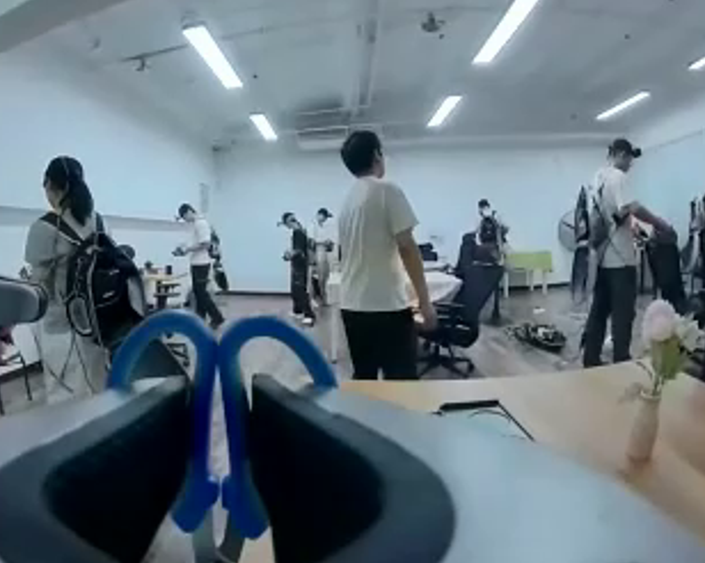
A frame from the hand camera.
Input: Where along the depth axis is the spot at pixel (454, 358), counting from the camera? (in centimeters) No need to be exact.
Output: 305 centimeters
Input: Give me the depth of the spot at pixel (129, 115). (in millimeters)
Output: 3168 millimeters
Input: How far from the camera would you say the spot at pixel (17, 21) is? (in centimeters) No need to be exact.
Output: 65 centimeters
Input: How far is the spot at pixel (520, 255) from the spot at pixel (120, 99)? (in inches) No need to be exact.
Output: 254 inches
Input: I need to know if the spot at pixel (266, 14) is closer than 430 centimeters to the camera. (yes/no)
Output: yes
